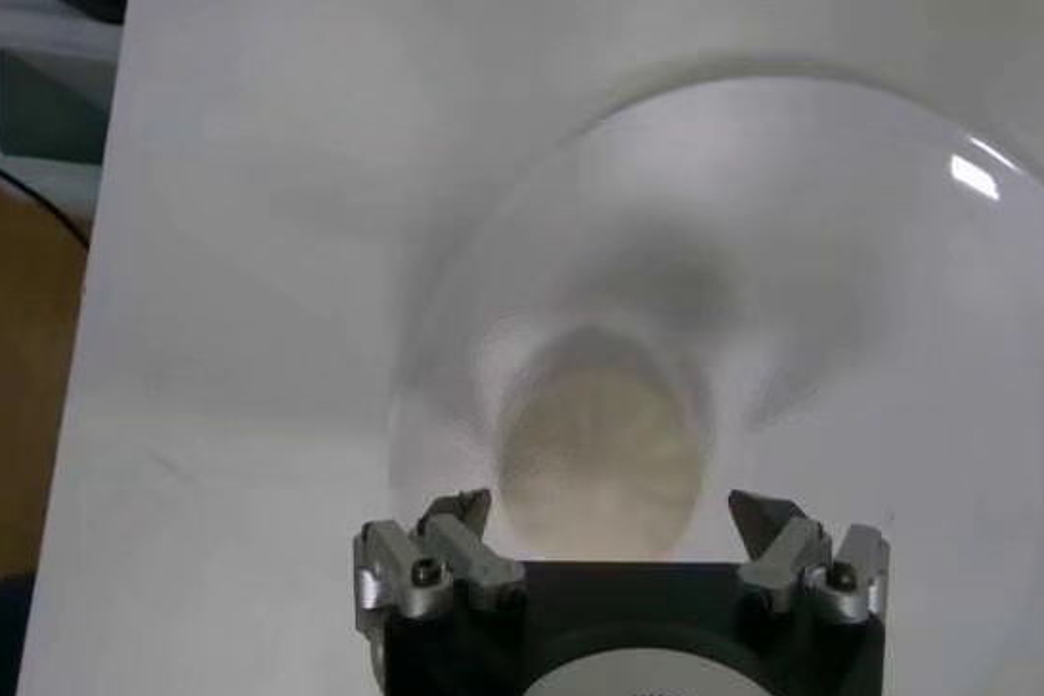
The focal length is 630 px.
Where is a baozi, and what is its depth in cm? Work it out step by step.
Location: (599, 448)
Endpoints: (500, 456), (698, 456)
Size in the image = 698 − 500 = 198 px
True size ≈ 7.8 cm
Distance from the camera = focal length × true size ÷ size in the image = 630 × 7.8 ÷ 198 = 24.8 cm
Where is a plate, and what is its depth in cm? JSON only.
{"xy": [882, 289], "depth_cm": 26.5}
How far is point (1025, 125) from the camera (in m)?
0.28
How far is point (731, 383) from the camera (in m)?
0.26
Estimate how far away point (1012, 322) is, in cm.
26.4
